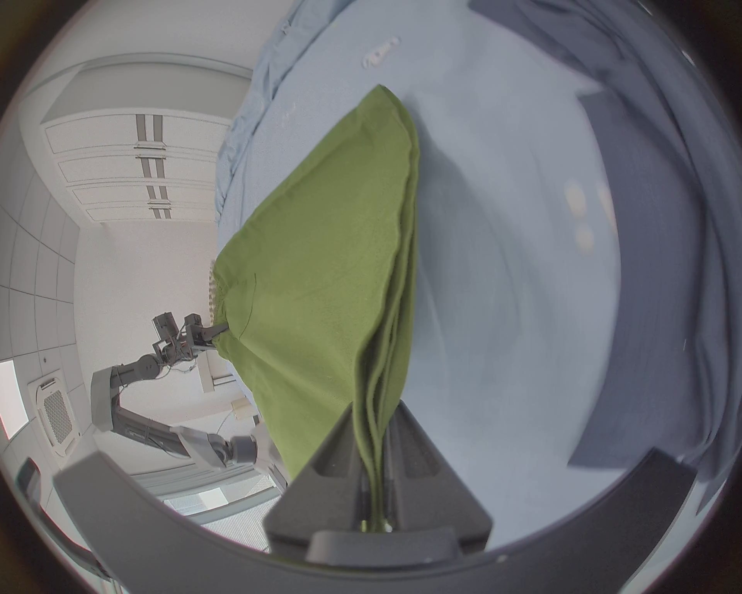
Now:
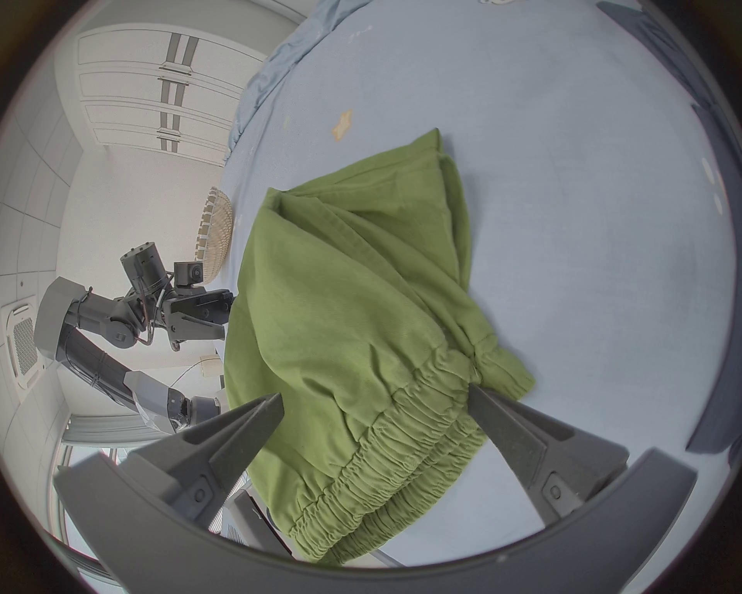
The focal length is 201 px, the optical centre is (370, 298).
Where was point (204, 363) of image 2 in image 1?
[236, 410]
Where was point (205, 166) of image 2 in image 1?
[200, 225]
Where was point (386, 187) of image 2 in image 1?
[309, 294]
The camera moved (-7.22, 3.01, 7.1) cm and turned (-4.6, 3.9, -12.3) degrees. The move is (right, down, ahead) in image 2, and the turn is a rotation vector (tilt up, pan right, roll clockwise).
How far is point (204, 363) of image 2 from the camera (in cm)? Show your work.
Same point in image 1: (236, 410)
Lens distortion: too large to triangulate
Depth by eye: about 243.8 cm
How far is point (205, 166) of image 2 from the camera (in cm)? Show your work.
Same point in image 1: (200, 225)
Lens distortion: too large to triangulate
Depth by eye: about 158.3 cm
